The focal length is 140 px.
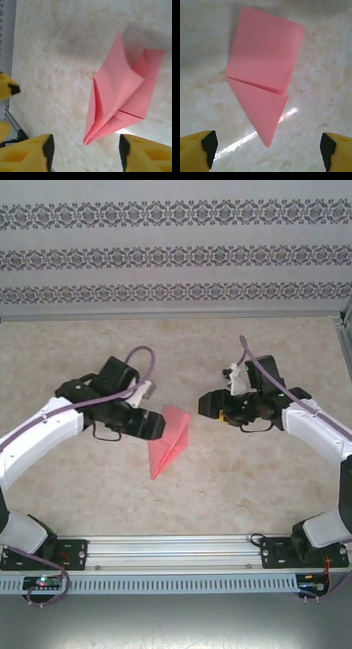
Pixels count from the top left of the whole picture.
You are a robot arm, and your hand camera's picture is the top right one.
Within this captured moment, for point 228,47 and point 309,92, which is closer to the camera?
point 228,47

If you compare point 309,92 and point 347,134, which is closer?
point 309,92

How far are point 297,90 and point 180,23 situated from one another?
20.8cm

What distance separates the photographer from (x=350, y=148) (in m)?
0.067

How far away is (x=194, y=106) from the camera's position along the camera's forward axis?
19.7 cm

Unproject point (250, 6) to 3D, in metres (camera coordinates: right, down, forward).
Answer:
(-0.024, -0.124, 0.220)

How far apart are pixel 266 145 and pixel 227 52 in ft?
0.535

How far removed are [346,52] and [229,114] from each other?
27.3cm

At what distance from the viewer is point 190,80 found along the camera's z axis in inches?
7.61

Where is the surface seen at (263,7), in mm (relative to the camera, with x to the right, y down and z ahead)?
(-5, -128, 228)

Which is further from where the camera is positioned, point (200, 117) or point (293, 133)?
point (293, 133)

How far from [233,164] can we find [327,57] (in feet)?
0.854

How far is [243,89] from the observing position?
0.217 meters

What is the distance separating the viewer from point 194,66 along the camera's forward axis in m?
0.195

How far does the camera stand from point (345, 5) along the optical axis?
0.974 ft

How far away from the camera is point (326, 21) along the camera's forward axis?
279 millimetres

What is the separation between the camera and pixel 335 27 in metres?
0.289
